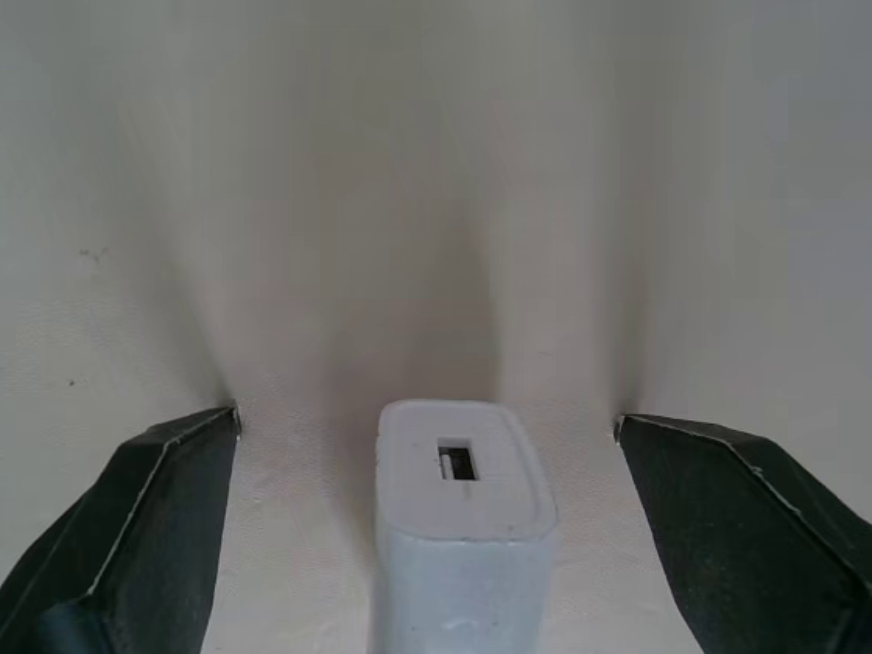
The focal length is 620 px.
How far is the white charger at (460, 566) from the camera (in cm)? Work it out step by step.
Physical span ≈ 2.2 cm
Edge pixels: (379, 564), (550, 570)
Span in the image = √((550 − 379)² + (570 − 564)²) = 171 px
Distance = focal length × physical span / span in the image = 620 × 2.2 / 171 = 8.0 cm
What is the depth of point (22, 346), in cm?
9.9
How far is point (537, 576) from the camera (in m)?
0.08
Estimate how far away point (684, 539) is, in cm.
8.3
